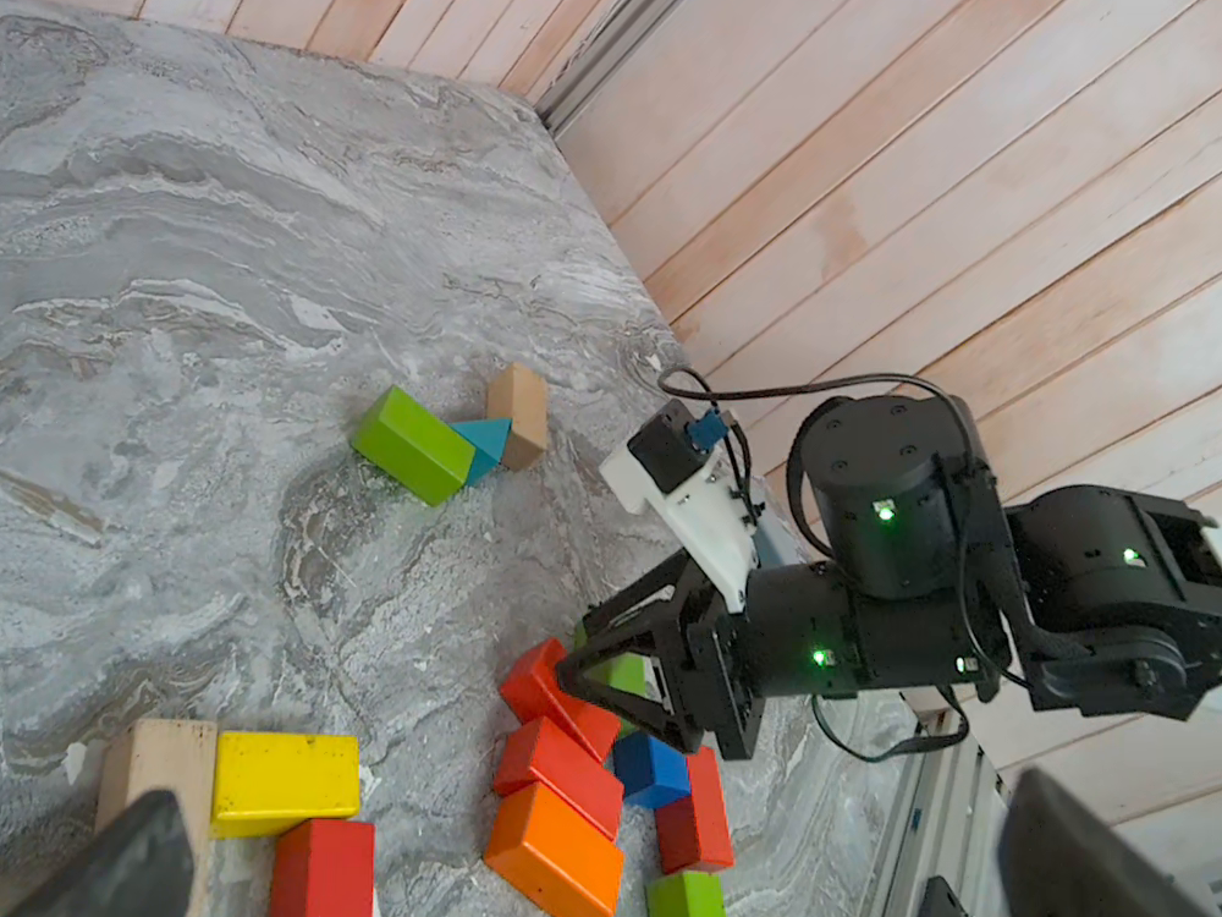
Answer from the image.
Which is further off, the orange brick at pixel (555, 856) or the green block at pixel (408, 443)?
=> green block
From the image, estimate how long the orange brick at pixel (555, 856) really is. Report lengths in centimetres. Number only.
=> 6.7
